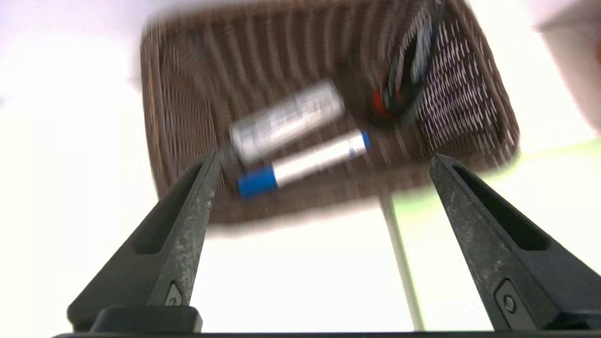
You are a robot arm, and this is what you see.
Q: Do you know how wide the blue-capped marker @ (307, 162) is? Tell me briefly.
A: 2.7 cm, roughly.
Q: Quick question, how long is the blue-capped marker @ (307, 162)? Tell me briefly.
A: 15.8 cm.
